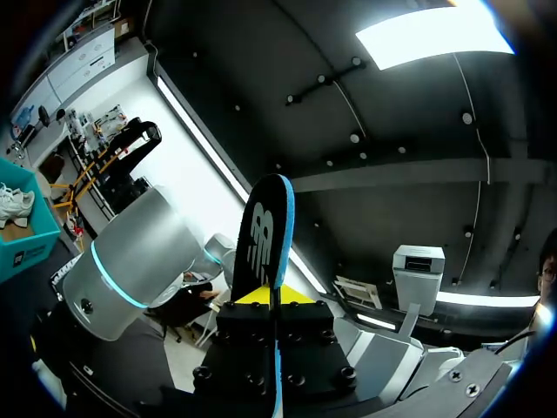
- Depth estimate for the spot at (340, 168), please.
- 2159 mm or so.
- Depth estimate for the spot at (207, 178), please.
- 3026 mm or so.
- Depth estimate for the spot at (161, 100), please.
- 2372 mm or so.
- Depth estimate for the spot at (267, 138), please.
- 3052 mm or so.
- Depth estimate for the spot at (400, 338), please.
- 377 mm or so.
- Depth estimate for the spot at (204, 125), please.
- 2557 mm or so.
